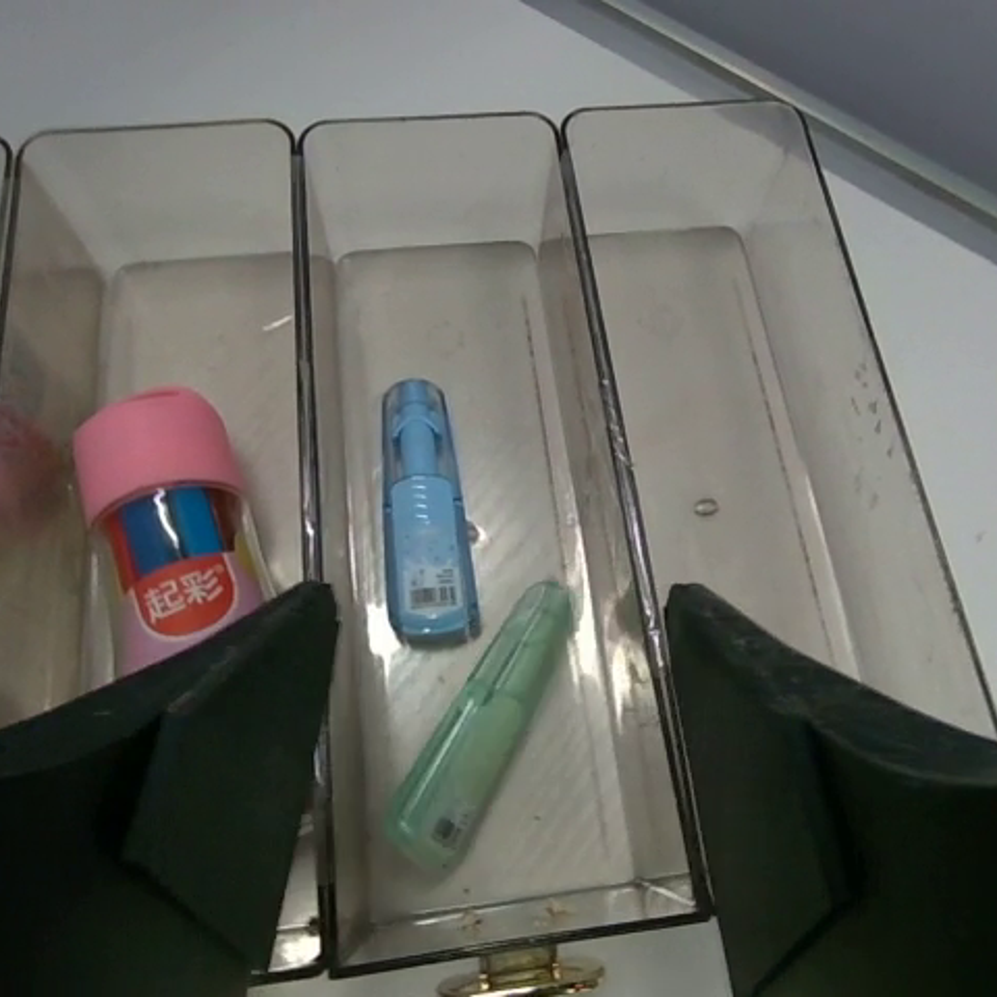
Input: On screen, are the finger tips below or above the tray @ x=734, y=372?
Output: below
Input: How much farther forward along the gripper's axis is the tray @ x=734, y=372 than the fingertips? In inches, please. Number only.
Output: 5.4
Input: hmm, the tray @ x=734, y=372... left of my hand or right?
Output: right
